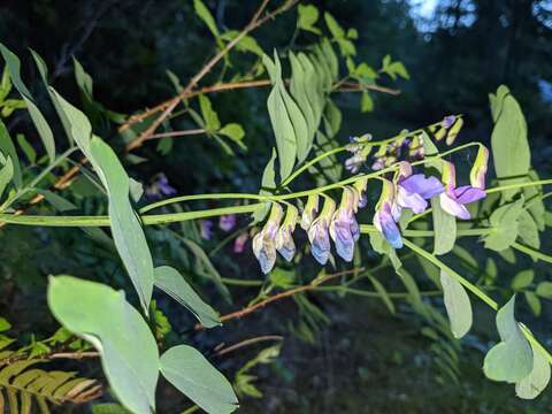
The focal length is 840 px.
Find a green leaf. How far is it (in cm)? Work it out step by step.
Pixel: (117, 201)
Endpoints: (53, 89), (147, 309)
Apparent span = √((147 − 53)² + (309 − 89)²) = 239 px
True span ≈ 6.3 cm
Distance = focal length × true span ÷ apparent span = 840 × 6.3 ÷ 239 = 22.1 cm
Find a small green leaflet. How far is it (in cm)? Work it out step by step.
Pixel: (508, 350)
Endpoints: (507, 382), (514, 294)
Apparent span = √((514 − 507)² + (382 − 294)²) = 88 px
True span ≈ 2.5 cm
Distance = focal length × true span ÷ apparent span = 840 × 2.5 ÷ 88 = 23.9 cm
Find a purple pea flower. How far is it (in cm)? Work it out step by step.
Pixel: (345, 225)
Endpoints: (343, 259), (347, 188)
Apparent span = √((347 − 343)² + (259 − 188)²) = 71 px
True span ≈ 2.4 cm
Distance = focal length × true span ÷ apparent span = 840 × 2.4 ÷ 71 = 28.4 cm
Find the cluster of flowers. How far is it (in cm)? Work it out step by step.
Pixel: (354, 199)
Endpoints: (253, 247), (485, 171)
Apparent span = √((485 − 253)² + (247 − 171)²) = 244 px
True span ≈ 8.0 cm
Distance = focal length × true span ÷ apparent span = 840 × 8.0 ÷ 244 = 27.5 cm
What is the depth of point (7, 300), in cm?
56.2
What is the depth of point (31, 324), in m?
0.567
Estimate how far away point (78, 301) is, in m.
0.187
